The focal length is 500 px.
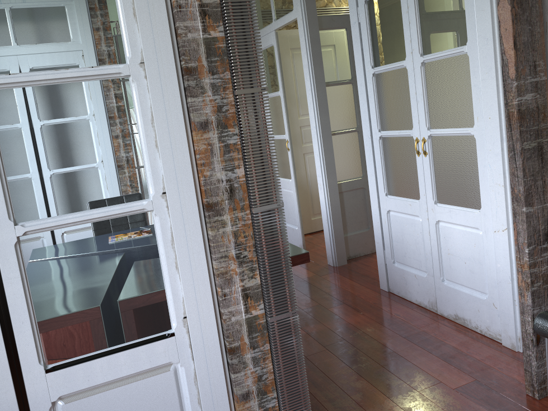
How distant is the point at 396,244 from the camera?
351 centimetres

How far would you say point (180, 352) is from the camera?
5.55ft

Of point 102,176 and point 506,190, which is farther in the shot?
point 506,190

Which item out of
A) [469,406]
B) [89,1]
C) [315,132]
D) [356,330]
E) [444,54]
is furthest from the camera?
[315,132]

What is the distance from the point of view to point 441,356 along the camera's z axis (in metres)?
2.71

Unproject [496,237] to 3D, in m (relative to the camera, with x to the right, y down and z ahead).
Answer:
(1.16, 0.16, 2.61)

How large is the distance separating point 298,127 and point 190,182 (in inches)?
157

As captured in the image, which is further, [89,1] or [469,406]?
[469,406]

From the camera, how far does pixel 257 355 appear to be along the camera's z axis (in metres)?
1.78

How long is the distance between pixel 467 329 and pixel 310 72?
2.33 metres

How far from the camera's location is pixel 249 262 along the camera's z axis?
173cm

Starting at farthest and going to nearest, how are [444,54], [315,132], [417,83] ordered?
[315,132] > [417,83] > [444,54]

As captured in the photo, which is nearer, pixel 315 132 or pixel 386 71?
pixel 386 71

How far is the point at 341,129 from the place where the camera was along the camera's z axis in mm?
4403

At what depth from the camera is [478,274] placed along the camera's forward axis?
9.25 feet

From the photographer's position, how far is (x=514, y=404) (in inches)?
88.0

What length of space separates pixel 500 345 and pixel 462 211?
75cm

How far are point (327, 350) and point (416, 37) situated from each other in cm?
191

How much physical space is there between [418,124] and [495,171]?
24.7 inches

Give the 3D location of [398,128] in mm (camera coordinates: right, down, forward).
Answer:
(811, -503, 3216)

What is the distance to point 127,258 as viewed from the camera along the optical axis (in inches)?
63.1

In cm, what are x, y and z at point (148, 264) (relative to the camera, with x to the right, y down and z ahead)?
(-41, 19, 163)

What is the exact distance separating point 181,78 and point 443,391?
6.18ft
